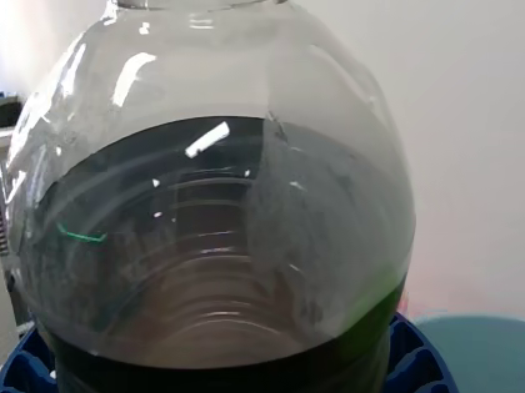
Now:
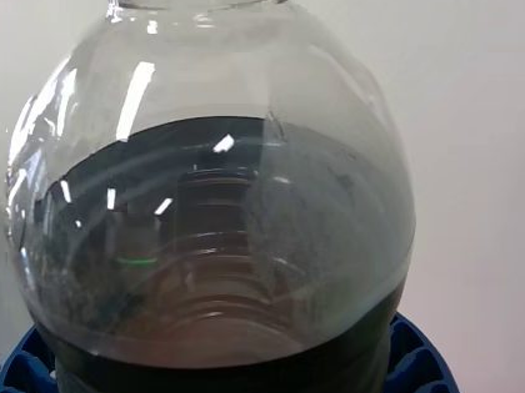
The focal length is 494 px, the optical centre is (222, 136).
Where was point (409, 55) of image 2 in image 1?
[394, 64]
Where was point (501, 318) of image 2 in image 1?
[436, 232]
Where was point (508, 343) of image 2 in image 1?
[439, 249]
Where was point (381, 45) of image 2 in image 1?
[379, 57]
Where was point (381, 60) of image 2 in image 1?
[379, 66]
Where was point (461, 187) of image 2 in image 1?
[418, 147]
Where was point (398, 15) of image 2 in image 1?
[389, 40]
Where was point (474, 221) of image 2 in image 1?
[423, 168]
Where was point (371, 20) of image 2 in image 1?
[375, 42]
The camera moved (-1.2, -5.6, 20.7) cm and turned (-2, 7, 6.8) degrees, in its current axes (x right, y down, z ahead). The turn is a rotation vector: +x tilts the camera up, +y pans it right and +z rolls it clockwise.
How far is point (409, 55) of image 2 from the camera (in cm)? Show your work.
Same point in image 1: (394, 64)
Lens distortion: small
Corrected for the turn = (394, 64) rotated by (2, -7, -6.8) degrees = (319, 33)
Parallax in x = 319 - 409 = -90 px
Pixels from centre = 319 - 222 = 97 px
Depth = (focal length * move right - pixels from centre * move ahead) / parallax = (494 * (-1.2) - 97 * 20.7) / (-90) = (-592.8 - 2007.9) / (-90) = -2600.7 / (-90) = 28.9 cm
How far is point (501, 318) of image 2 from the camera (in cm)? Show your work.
Same point in image 1: (436, 232)
Lens distortion: too large to triangulate
Depth ≈ 29.6 cm
